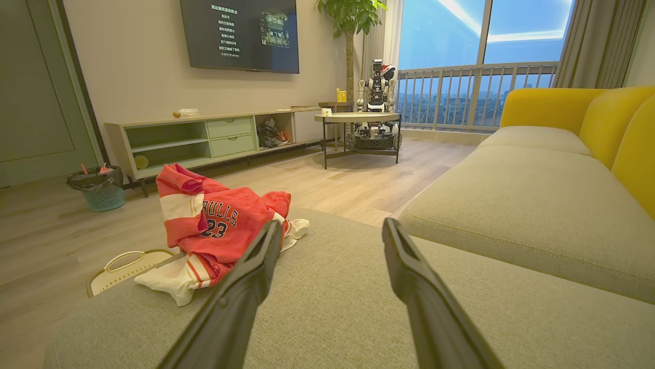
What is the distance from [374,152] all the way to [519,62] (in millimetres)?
1976

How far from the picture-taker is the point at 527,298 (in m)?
0.303

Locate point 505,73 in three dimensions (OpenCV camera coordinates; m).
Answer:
(2.050, -1.272, 2.880)

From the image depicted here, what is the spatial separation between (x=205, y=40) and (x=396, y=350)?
7.957 ft

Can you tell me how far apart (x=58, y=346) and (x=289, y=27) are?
2.901m

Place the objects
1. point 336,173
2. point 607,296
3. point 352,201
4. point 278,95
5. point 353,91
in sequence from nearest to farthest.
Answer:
1. point 607,296
2. point 352,201
3. point 336,173
4. point 278,95
5. point 353,91

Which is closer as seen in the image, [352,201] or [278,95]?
[352,201]

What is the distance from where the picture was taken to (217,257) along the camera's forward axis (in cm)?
33.6

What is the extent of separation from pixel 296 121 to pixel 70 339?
243.7 centimetres

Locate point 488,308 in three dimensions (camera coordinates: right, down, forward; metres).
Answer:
(0.185, 0.143, 0.287)

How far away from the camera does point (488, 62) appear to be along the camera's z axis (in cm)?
300.4

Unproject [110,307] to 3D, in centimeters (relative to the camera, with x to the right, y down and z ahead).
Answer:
(-29.8, 16.9, 33.6)

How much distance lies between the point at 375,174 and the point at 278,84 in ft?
4.871

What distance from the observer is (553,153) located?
109.3 cm

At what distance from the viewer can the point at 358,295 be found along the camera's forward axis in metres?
0.315

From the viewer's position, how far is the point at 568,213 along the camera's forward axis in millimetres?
565

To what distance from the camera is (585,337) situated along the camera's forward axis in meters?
0.243

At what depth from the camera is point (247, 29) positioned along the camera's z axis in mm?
2252

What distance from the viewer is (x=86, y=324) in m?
0.313

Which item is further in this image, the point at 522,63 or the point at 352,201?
the point at 522,63

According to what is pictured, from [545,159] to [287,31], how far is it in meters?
2.488

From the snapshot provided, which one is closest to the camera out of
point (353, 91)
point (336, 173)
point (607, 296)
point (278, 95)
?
point (607, 296)

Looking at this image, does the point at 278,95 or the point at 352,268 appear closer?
the point at 352,268
